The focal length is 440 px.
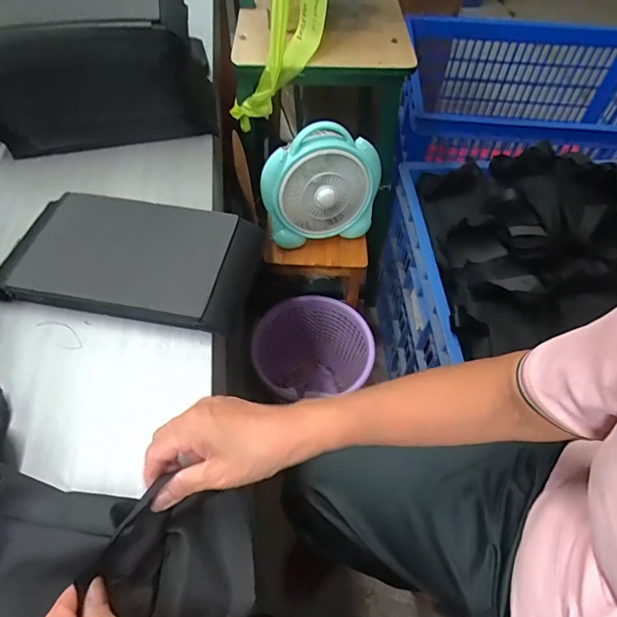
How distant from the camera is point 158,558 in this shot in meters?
0.345

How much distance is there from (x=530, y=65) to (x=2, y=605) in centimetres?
192.1

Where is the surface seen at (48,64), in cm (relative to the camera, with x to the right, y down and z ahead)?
(-31.3, -29.3, 52.4)

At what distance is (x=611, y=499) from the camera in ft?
0.869

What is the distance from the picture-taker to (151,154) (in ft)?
2.095

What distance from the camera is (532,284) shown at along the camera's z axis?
30.57 inches

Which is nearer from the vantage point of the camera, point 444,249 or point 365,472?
point 365,472

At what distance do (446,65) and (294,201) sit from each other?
1026mm

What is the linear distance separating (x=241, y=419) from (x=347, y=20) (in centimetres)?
86.2

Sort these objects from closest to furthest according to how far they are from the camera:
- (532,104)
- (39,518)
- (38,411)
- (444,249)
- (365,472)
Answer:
1. (39,518)
2. (38,411)
3. (365,472)
4. (444,249)
5. (532,104)

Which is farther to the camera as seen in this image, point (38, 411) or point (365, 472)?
point (365, 472)

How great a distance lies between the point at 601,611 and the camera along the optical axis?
0.288m

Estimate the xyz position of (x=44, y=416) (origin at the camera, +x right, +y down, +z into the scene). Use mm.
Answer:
(-255, 104, 420)

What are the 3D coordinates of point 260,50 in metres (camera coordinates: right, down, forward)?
(-0.092, -0.493, 0.834)

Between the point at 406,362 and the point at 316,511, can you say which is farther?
the point at 406,362

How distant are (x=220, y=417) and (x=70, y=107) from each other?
482 millimetres

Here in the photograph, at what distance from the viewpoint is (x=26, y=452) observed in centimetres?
39.8

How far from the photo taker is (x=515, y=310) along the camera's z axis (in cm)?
75.8

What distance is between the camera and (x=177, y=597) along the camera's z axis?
12.92 inches

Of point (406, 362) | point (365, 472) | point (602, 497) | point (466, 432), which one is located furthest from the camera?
point (406, 362)

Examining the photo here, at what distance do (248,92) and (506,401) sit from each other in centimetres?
72.9

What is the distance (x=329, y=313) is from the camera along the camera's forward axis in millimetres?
1061

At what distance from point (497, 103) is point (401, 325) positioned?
1.151m
